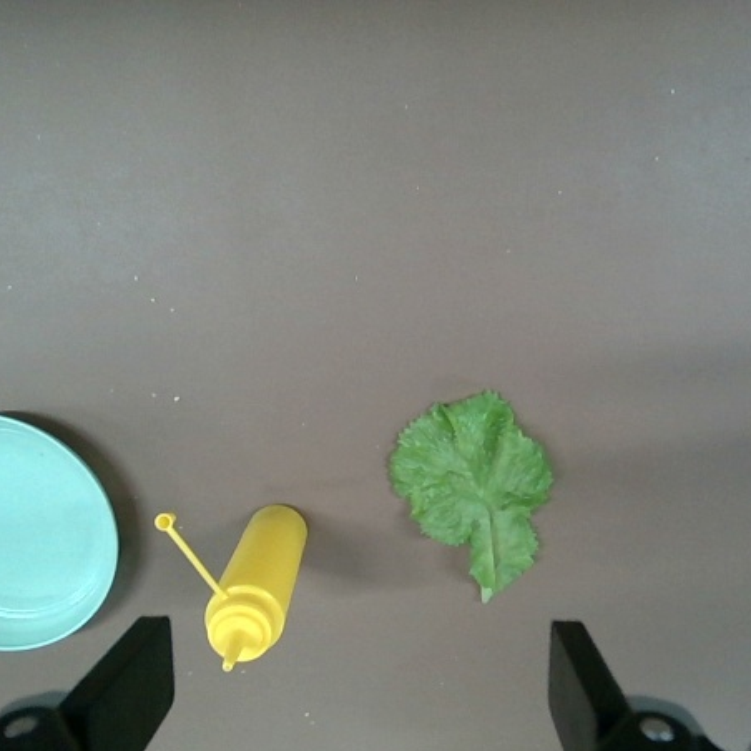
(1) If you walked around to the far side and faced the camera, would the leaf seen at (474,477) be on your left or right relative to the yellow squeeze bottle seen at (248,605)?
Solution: left
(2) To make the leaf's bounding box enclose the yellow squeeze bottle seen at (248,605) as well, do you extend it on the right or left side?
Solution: left
